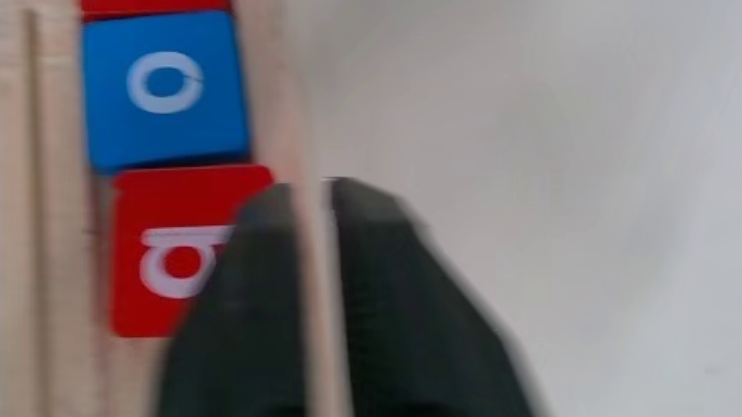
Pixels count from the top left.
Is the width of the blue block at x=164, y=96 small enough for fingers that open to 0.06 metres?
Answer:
yes
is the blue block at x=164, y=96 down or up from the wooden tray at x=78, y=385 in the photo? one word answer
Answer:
up
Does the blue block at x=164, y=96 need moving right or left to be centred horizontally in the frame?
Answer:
right
